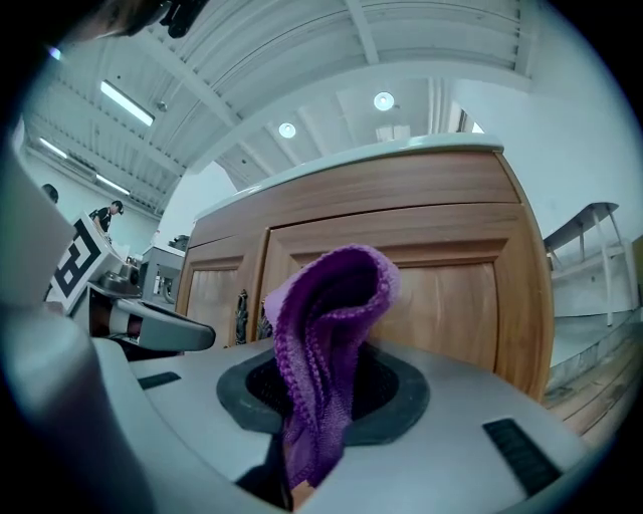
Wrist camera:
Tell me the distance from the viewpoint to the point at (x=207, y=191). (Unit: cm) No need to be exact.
~284 cm

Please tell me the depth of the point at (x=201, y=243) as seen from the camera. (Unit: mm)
~260 mm

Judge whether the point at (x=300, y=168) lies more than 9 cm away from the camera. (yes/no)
yes

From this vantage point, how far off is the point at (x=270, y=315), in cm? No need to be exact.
~9 cm

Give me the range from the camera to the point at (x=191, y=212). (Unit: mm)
~2484 mm

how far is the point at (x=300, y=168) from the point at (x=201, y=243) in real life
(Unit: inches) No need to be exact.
~10 in

